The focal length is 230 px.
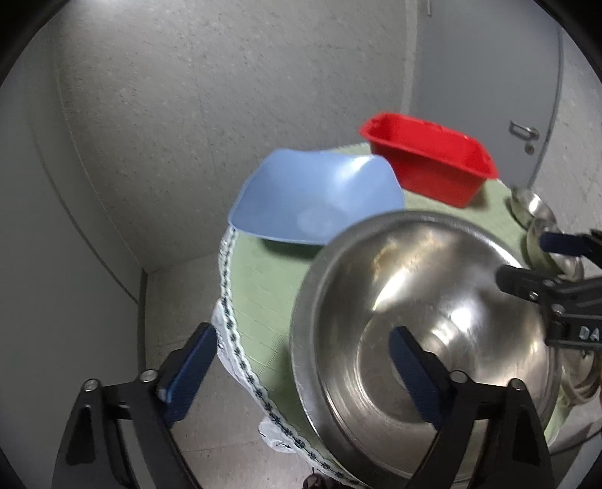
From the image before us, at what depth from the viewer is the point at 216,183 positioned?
116.2 centimetres

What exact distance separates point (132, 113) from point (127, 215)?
1.911ft

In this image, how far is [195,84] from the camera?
0.785 metres

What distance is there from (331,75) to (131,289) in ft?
5.206

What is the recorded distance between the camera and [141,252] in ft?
4.268

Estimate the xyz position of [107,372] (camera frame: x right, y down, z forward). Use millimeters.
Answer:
(-906, 580, 741)

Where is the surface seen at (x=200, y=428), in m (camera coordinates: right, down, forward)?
(-0.486, 0.878, 0.853)

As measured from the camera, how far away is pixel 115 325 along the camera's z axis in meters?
0.955

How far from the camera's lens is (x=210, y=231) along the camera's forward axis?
137.1 centimetres

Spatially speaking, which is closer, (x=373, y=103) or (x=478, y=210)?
(x=478, y=210)

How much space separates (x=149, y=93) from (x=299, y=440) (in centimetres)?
118.6

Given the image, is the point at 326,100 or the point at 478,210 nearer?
the point at 478,210

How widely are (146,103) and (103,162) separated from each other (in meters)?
0.372

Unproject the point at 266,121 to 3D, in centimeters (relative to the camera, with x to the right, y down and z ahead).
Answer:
(-15.2, -55.8, 100.3)

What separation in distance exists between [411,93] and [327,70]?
0.499 metres

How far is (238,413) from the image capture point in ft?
3.023

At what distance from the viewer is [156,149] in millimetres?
925

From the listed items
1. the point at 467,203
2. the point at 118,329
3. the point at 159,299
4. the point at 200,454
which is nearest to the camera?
the point at 467,203

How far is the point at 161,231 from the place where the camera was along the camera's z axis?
49.27 inches

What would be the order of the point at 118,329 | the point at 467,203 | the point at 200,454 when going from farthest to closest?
the point at 118,329 > the point at 200,454 > the point at 467,203

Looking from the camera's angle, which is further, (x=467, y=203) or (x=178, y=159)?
(x=178, y=159)

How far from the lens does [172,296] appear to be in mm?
1385

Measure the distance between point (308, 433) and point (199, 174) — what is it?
1.170 meters
